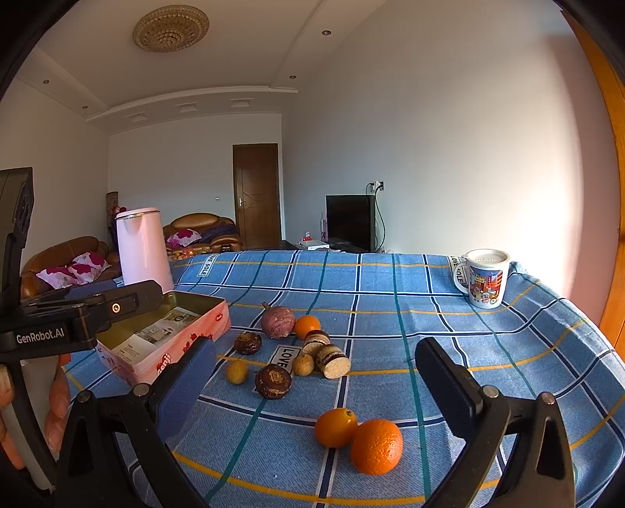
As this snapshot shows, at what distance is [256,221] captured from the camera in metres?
4.49

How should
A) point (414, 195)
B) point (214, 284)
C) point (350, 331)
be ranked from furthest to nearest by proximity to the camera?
point (414, 195), point (214, 284), point (350, 331)

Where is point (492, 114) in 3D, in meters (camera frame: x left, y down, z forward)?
(-0.871, -0.762, 0.745)

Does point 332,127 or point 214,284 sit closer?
point 214,284

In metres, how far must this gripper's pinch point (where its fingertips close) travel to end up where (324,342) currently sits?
0.16

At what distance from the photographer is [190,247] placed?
3.07 m

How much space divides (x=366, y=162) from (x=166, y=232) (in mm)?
3236

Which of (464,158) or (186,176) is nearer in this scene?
(464,158)

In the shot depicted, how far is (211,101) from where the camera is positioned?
9.765ft

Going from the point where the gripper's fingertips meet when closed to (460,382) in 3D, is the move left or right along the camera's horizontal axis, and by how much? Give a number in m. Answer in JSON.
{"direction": "right", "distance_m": 0.052}

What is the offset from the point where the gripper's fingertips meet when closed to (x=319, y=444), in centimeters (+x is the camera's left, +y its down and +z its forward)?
(-0.3, 11.3, 3.7)

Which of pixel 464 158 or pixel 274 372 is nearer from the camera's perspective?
pixel 274 372

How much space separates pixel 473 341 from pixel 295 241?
3932 mm

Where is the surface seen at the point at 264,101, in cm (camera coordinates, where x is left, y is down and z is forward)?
(87.2, -289.2, 332.4)

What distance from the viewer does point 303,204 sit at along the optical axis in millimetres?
3529

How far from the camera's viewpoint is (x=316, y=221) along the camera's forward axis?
3.09 metres

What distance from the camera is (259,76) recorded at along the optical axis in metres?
2.56

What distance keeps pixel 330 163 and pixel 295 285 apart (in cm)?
234.1

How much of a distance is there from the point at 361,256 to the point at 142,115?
4.53 meters

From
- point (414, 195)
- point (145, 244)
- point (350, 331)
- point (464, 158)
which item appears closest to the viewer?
point (350, 331)

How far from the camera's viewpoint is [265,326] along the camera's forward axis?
31.9 cm

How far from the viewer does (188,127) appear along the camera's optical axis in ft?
11.15

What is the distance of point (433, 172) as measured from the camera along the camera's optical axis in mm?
1249

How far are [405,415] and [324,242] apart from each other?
2429mm

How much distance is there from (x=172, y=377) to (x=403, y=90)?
1.87m

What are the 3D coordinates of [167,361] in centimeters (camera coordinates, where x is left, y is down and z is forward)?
(17.7, 11.0, 23.2)

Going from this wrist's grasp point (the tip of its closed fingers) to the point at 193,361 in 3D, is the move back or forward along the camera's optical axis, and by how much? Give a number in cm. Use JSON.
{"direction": "back", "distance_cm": 4.5}
